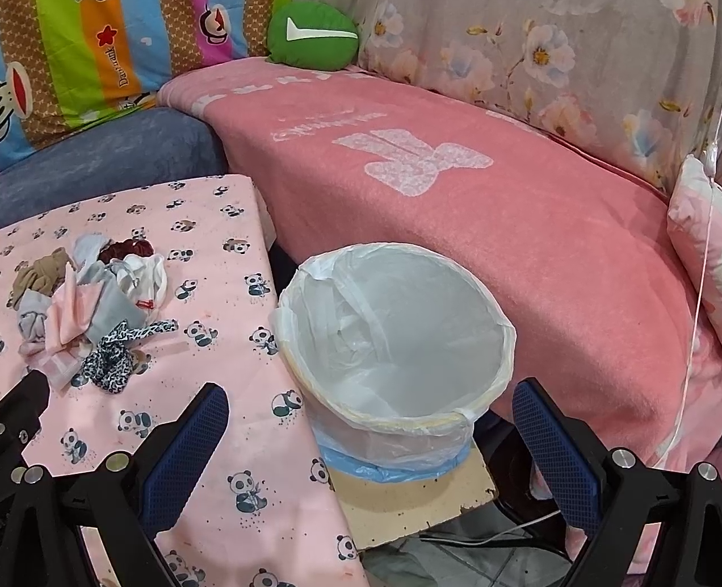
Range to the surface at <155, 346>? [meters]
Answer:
0.307 meters
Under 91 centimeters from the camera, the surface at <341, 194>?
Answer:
yes
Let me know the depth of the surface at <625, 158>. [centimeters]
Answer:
67.3 centimeters
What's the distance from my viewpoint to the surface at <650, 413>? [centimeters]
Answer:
28.2 centimeters
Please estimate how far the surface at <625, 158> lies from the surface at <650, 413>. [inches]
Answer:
28.3 inches
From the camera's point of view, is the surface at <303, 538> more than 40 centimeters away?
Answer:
no
